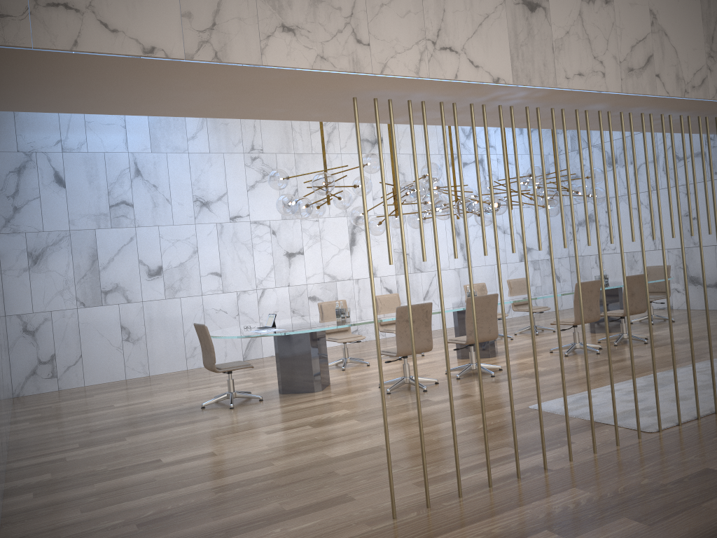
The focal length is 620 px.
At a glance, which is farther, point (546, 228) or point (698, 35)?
point (546, 228)

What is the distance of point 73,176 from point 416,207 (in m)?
6.57

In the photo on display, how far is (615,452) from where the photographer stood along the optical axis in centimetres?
439

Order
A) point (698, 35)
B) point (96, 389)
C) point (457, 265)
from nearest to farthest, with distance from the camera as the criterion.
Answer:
point (698, 35) → point (96, 389) → point (457, 265)

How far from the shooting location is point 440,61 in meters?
3.56

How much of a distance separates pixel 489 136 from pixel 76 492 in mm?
11745

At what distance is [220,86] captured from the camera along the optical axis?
332 centimetres

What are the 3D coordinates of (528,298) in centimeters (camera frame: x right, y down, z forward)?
(114, 20, 417)

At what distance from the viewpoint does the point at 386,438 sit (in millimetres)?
3593

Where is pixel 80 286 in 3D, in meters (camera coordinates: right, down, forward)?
(-4.44, 0.27, 9.93)

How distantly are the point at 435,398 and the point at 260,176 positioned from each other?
6315mm

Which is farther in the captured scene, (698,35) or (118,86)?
(698,35)

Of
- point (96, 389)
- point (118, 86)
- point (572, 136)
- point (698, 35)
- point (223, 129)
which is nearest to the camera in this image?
point (118, 86)

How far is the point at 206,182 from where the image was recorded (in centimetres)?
1097

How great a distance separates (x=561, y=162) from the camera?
1512 centimetres

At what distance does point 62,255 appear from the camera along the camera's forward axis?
32.3ft

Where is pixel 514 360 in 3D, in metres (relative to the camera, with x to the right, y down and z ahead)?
(2.15, 1.26, 8.53)

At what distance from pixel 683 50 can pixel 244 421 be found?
5.14 meters

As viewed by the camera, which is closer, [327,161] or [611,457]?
[611,457]

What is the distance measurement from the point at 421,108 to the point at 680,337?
718 cm

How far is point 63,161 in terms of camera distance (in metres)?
9.89

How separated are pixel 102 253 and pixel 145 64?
26.0 feet

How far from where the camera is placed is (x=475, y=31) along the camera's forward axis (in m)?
3.69
